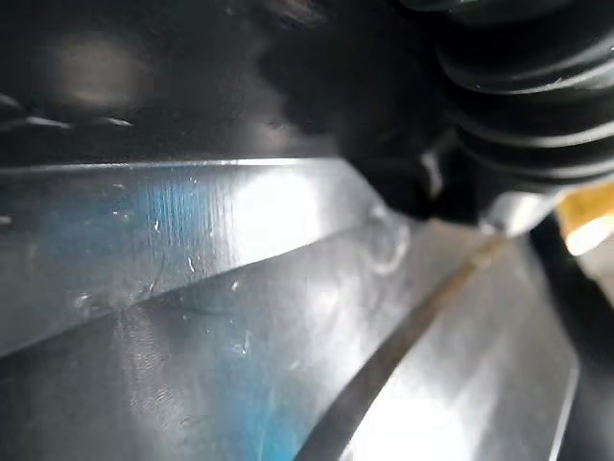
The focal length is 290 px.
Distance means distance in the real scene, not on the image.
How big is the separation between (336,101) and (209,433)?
0.098 meters

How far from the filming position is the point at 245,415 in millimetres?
80

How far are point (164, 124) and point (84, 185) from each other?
0.93 inches

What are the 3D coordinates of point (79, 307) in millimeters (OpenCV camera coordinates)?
(-52, 15, 64)

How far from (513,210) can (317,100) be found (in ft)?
0.282

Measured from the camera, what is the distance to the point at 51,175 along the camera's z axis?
0.065 m

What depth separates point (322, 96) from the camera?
79 mm

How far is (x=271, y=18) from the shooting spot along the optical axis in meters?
0.054

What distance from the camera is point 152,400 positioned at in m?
0.076

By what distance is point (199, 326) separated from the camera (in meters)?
0.079

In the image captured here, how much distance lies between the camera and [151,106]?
6.5 centimetres

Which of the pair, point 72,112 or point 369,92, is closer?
point 72,112

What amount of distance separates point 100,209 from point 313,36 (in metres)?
0.063

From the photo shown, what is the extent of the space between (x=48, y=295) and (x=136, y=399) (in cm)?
3.0

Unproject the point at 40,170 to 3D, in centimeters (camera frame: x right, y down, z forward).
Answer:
(-6.1, -1.5, 6.4)

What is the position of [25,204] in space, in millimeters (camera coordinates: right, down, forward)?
(-61, -7, 61)

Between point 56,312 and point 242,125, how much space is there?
0.061m

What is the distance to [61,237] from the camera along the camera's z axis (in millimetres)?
65

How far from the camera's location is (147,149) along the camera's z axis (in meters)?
0.075

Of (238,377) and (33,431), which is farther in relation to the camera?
(238,377)
